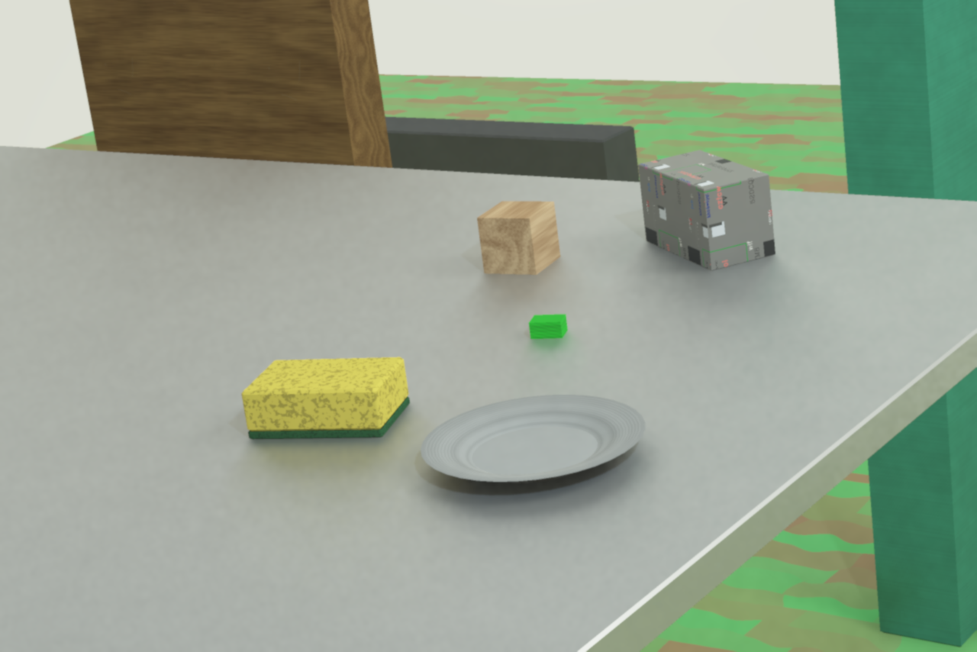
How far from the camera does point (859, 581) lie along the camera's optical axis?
3.296 m

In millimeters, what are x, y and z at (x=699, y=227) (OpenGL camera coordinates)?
(182, 85, -1799)

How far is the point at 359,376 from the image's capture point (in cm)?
153.8

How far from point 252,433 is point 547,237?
42.4 centimetres

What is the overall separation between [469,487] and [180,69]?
1.669 m

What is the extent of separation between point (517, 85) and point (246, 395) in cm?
569.0

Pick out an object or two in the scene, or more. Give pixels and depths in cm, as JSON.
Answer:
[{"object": "box", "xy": [707, 209], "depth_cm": 178.0}, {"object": "cube", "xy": [518, 237], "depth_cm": 184.6}]

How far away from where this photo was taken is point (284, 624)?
4.093 ft

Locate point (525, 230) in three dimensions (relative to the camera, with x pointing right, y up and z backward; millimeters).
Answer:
(33, 84, -1840)

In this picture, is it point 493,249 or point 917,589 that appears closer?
point 493,249

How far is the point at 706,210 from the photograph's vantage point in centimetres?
178.0

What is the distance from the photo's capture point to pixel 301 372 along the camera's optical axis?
156.4 centimetres

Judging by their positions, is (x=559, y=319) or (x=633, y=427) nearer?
(x=633, y=427)

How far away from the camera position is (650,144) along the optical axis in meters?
6.139

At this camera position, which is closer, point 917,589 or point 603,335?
point 603,335

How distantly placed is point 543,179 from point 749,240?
403 mm

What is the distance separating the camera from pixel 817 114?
622.9cm

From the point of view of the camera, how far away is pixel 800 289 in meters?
1.720
